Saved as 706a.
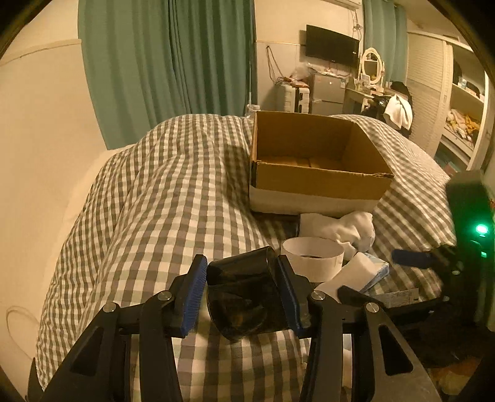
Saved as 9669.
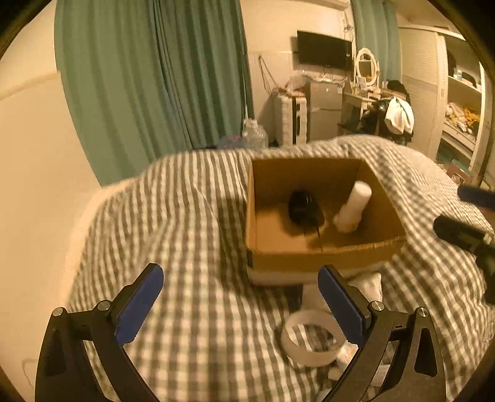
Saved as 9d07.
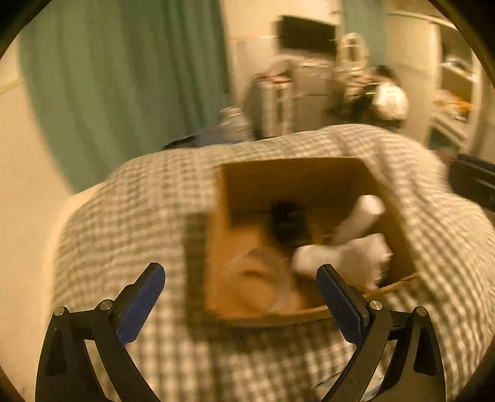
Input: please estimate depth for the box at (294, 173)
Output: 9.7 inches
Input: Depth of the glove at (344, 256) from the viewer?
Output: 7.4 inches
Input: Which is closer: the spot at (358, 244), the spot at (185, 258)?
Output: The spot at (358, 244)
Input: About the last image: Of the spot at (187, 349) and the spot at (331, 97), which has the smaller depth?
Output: The spot at (187, 349)
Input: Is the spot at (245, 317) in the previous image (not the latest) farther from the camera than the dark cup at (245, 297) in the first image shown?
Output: Yes
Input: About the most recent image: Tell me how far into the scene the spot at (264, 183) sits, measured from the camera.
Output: 10.2 inches
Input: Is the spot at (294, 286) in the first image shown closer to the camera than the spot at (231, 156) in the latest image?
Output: Yes
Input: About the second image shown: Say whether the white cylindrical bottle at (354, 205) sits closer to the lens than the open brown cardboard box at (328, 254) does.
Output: No
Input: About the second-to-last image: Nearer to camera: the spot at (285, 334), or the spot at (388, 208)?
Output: The spot at (285, 334)
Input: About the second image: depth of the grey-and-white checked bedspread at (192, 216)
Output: 11.5 inches
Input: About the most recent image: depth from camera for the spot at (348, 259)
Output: 7.2 inches
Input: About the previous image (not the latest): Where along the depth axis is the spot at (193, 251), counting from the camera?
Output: 9.6 inches
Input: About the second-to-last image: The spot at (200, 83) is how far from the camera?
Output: 66.4 inches
